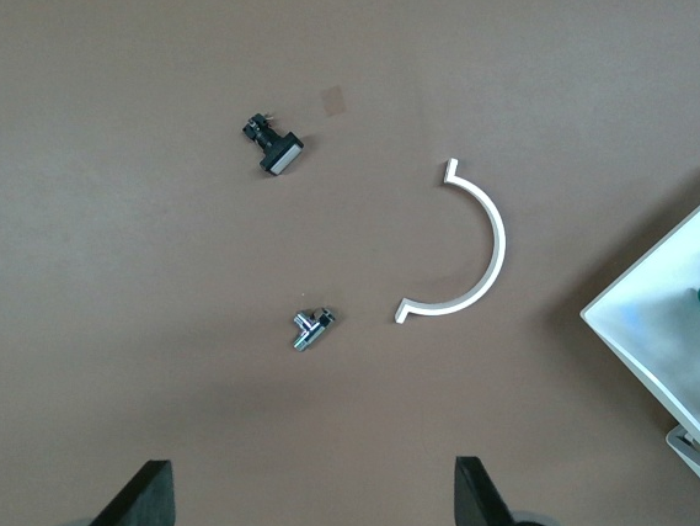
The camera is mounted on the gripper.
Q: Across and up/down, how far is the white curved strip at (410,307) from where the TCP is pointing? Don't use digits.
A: right three inches / up zero inches
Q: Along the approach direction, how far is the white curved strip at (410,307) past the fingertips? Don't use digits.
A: fifteen inches
